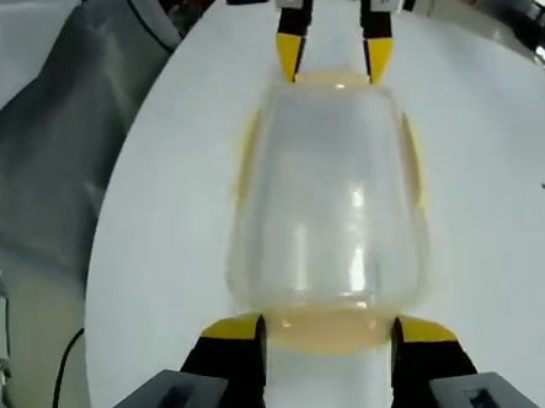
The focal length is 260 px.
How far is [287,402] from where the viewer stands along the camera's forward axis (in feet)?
0.536

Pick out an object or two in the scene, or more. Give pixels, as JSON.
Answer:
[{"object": "grey chair", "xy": [32, 150]}]

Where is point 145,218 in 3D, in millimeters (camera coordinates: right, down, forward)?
(-128, 14, 239)

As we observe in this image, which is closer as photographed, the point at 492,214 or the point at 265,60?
the point at 492,214

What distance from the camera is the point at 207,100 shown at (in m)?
0.302

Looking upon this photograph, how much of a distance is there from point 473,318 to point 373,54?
0.830ft

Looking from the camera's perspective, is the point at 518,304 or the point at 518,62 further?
the point at 518,62

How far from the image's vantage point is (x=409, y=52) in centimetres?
34.7

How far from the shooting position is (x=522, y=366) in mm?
135

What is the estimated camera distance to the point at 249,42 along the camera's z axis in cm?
36.0

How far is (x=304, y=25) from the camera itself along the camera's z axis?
167mm

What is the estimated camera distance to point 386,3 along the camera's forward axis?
13.7 centimetres

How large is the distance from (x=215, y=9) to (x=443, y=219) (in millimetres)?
578

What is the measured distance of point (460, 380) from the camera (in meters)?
0.046

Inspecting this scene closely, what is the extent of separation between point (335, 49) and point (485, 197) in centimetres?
30.1

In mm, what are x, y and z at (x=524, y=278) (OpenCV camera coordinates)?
(273, 87, 178)

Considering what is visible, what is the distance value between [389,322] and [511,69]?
0.678m
